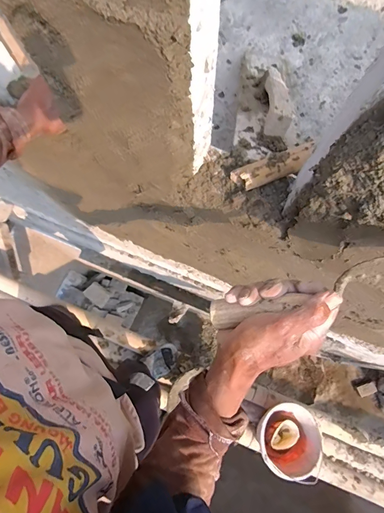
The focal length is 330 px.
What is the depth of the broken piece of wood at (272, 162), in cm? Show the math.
Endpoints: (230, 178), (315, 147)
Real span ≈ 14.2 cm
Span in pixels = √((315 − 230)² + (178 − 147)²) = 90 px
Depth = focal length × real span ÷ span in pixels = 330 × 14.2 ÷ 90 = 52.1 cm
